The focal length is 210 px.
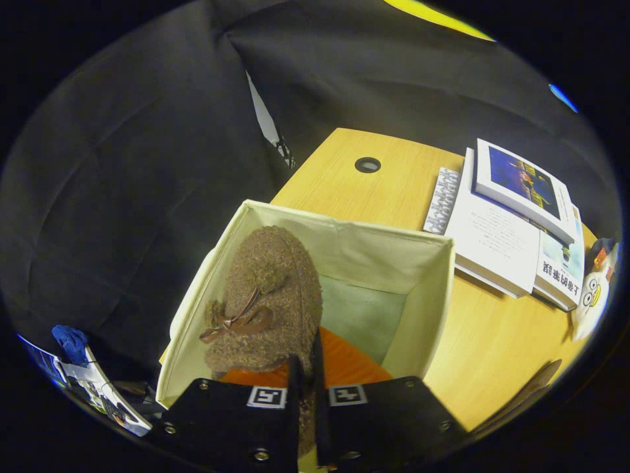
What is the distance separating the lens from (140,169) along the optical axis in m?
0.438

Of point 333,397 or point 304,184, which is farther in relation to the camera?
point 304,184

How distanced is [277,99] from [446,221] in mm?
701

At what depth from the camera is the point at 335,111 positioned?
549 millimetres

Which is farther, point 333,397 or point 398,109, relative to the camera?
point 398,109

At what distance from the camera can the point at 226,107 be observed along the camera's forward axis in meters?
0.554

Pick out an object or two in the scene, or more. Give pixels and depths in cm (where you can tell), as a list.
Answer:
- brown fuzzy shoe (267,295)
- light wooden desk (491,341)
- open cream fabric storage box (438,288): 14.8 cm

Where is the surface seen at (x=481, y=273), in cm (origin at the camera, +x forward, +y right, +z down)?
(22.9, 23.1, 5.5)

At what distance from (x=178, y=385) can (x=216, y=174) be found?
728 millimetres

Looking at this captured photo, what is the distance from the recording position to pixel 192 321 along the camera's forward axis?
0.161 metres

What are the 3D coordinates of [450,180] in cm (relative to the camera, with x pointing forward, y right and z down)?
(33.9, 25.7, -12.3)

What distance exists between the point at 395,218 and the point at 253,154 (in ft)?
2.109

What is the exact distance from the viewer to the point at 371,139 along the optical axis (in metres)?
0.526

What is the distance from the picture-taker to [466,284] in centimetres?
27.0

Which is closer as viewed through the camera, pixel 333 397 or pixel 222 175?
pixel 333 397

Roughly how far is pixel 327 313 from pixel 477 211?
281 millimetres

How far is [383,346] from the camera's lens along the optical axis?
239mm

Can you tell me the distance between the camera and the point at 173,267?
2.238 ft
